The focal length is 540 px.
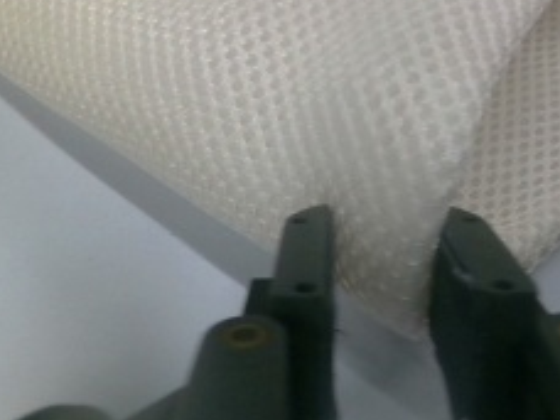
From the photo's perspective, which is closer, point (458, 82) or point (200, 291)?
point (458, 82)

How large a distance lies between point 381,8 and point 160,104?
5.2 centimetres

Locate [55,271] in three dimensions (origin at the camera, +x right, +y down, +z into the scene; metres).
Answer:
(-0.059, 0.016, 0.148)

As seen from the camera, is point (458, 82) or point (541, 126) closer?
point (458, 82)

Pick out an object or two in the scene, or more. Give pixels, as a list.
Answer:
- mesh (305,72)

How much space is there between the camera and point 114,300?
0.14 m

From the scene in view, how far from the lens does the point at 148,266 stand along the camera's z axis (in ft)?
0.48

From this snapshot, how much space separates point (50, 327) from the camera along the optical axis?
14.1 centimetres

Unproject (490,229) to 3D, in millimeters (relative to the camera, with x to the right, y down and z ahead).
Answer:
(35, 3, 86)

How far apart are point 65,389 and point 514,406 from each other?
106mm

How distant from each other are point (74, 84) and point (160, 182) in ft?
0.11

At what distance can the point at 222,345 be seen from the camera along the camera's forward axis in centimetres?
6.7

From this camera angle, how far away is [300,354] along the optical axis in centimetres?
7.3

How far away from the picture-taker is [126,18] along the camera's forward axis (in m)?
0.12

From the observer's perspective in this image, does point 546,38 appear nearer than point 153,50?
No

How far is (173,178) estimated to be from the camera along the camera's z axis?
5.74 inches

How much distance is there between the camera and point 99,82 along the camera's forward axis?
134 millimetres
